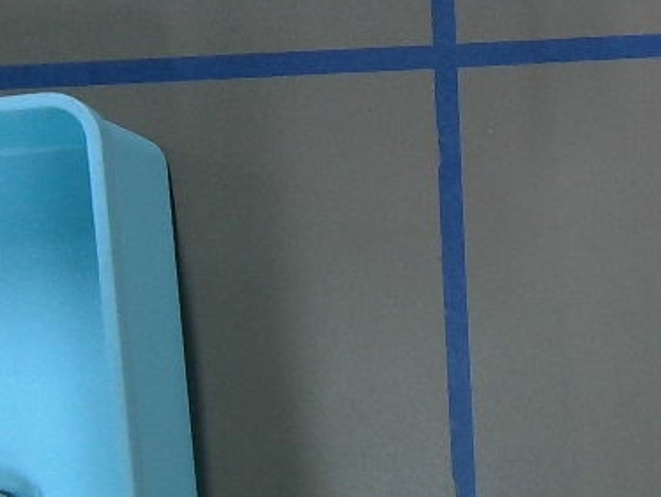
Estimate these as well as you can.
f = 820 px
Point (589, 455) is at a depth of 0.357 meters.
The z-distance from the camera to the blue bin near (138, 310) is 0.306 meters.
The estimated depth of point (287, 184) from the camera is 0.356 meters.
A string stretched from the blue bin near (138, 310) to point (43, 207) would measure 0.088 meters.
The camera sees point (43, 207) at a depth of 0.363 meters.
